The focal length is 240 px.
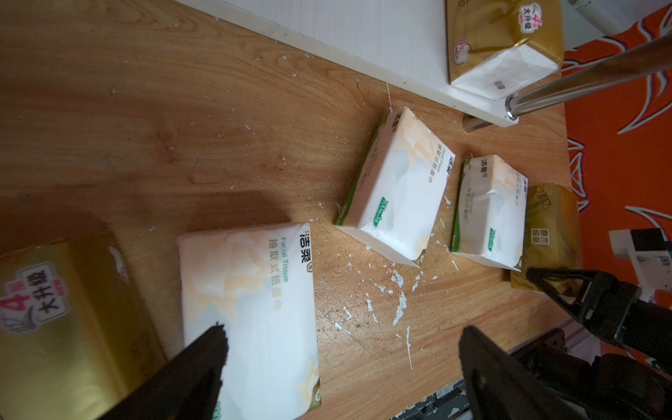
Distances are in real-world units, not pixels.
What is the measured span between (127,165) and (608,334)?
1.759 ft

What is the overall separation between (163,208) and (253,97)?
0.118 meters

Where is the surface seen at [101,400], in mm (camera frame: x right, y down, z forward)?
(-113, 88, 111)

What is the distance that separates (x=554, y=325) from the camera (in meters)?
0.470

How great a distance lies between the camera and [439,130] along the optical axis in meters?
0.342

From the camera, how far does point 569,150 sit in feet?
2.056

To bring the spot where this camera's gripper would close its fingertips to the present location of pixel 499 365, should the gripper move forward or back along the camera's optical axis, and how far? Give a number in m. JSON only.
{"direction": "back", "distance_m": 0.024}

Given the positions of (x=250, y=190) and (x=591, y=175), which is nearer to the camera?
(x=250, y=190)

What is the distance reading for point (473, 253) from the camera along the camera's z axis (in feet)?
0.996

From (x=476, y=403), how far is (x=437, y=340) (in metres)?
0.270

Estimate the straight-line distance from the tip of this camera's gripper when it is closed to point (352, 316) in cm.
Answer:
17.4

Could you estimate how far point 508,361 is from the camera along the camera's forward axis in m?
0.073

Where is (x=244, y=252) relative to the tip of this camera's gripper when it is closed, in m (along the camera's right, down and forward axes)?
(-0.064, -0.020, 0.064)

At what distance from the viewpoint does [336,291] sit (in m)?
0.249

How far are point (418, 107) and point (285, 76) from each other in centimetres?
18.5

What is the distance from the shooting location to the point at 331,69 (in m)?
0.262

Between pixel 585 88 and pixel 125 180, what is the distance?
0.437m

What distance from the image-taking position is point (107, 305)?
0.125m

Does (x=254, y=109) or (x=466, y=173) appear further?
(x=466, y=173)

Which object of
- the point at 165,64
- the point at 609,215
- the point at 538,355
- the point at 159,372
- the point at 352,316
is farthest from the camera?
the point at 609,215

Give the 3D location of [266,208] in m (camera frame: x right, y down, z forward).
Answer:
(-0.068, 0.004, 0.220)

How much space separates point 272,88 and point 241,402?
238mm

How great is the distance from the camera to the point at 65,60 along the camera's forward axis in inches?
6.37

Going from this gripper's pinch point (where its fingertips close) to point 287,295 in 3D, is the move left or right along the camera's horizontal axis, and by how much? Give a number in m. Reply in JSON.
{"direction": "left", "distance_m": 0.038}

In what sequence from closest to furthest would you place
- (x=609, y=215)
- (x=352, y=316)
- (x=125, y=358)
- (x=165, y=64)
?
(x=125, y=358), (x=165, y=64), (x=352, y=316), (x=609, y=215)

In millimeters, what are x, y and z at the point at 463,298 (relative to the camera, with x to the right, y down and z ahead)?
(183, 131, 345)

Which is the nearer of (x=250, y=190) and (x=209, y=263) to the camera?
(x=209, y=263)
